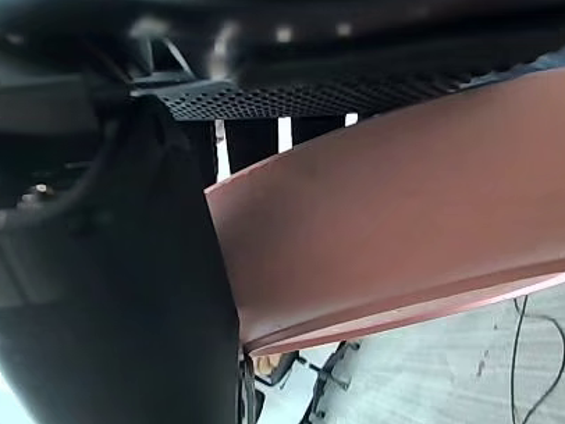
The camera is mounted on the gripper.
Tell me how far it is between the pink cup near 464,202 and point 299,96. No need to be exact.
around 35 mm
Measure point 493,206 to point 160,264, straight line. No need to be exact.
around 55 mm
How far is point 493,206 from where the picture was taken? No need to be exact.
around 72 mm
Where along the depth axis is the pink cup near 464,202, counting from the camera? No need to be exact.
around 72 mm
